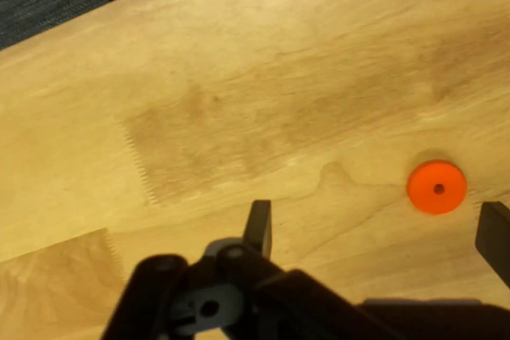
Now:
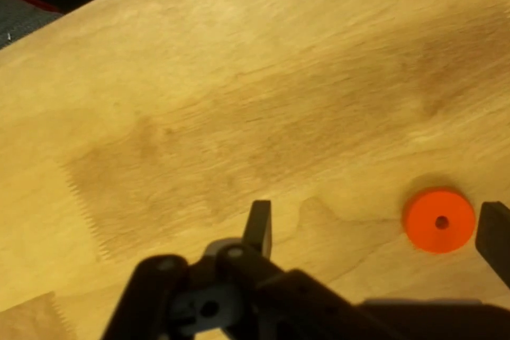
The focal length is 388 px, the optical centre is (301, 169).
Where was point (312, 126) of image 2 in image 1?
[338, 102]
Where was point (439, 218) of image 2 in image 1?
[437, 185]
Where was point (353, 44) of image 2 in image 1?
[379, 35]
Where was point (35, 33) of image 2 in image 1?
[106, 5]
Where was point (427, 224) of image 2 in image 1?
[426, 190]
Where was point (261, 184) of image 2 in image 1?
[290, 148]
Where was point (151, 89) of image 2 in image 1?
[203, 61]
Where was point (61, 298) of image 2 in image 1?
[113, 234]
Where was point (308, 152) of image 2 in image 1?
[333, 124]
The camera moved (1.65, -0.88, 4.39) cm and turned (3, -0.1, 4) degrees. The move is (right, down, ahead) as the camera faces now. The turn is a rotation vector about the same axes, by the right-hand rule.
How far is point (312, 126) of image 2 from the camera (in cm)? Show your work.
Same point in image 1: (338, 102)
Lens distortion: small
Corrected for the turn = (338, 102) rotated by (-3, 0.1, -4) degrees = (334, 120)
Shift in x = 334 - 312 = 22 px
Pixels from centre = 334 - 301 = 33 px
Depth = (focal length × move right - pixels from centre × move ahead) / shift = (388 × 1.65 - 33 × 4.39) / 22 = (640.2 - 144.87) / 22 = 495.33 / 22 = 22.5 cm
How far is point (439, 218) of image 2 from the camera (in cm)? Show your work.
Same point in image 1: (437, 185)
Lens distortion: small
Corrected for the turn = (437, 185) rotated by (-3, 0.1, -4) degrees = (440, 196)
Shift in y = 196 - 218 = -22 px
Pixels from centre = 196 - 169 = 27 px
Depth = (focal length × move down - pixels from centre × move ahead) / shift = (388 × (-0.88) - 27 × 4.39) / (-22) = (-341.44 - 118.53) / (-22) = -459.97 / (-22) = 20.9 cm
